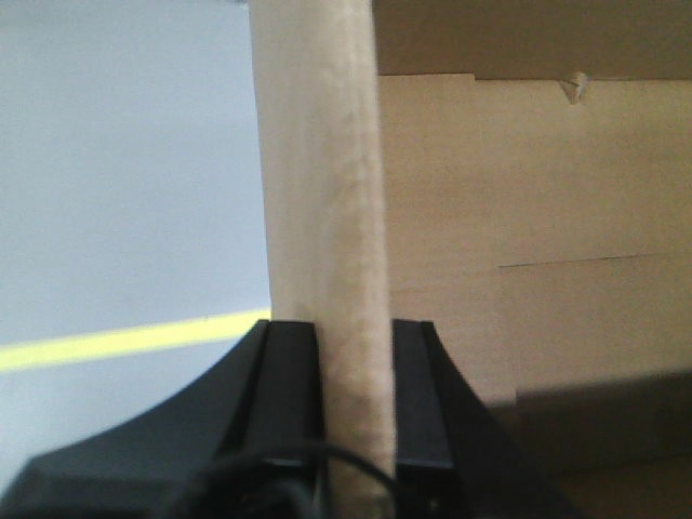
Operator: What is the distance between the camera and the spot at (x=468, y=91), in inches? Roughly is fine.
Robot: Looks like 14 inches.
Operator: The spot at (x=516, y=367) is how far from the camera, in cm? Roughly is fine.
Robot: Close to 35 centimeters.
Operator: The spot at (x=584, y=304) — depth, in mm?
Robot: Maybe 353 millimeters.
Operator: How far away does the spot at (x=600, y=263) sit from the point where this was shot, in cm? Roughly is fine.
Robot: Close to 36 centimeters.
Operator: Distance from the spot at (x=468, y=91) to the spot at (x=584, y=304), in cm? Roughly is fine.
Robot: Straight line: 16 centimeters.
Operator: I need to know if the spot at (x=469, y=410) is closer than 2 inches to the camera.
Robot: No
